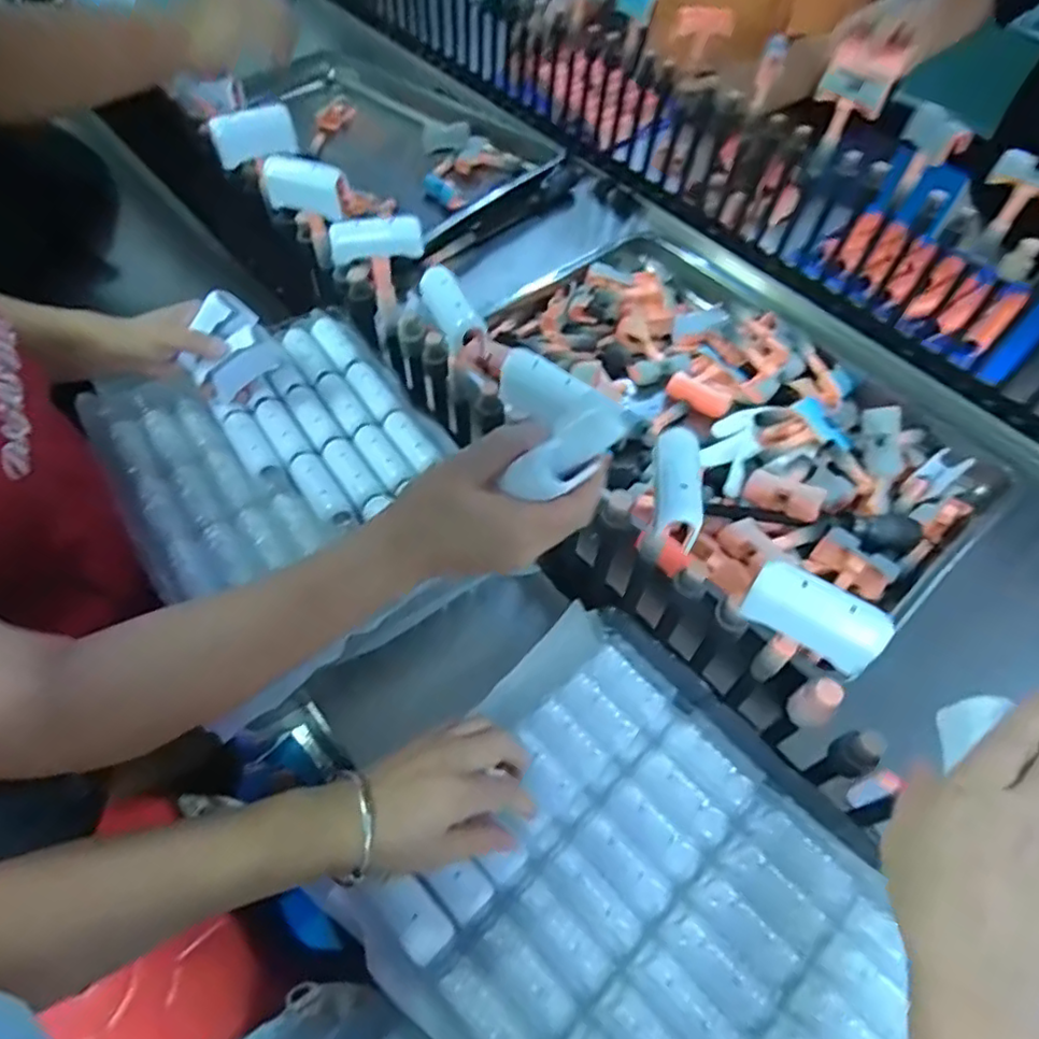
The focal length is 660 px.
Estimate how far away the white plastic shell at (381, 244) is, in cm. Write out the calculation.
Edges: (329, 245), (423, 235)
Physical span ≈ 8.1 cm
Span in the image = √((423 − 329)² + (245 − 235)²) = 95 px
Distance = focal length × physical span / span in the image = 660 × 8.1 / 95 = 56.3 cm
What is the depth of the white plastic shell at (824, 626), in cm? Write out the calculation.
Edges: (752, 582), (880, 653)
Physical span ≈ 8.5 cm
Span in the image = √((880 − 752)² + (653 − 582)²) = 146 px
Distance = focal length × physical span / span in the image = 660 × 8.5 / 146 = 38.4 cm
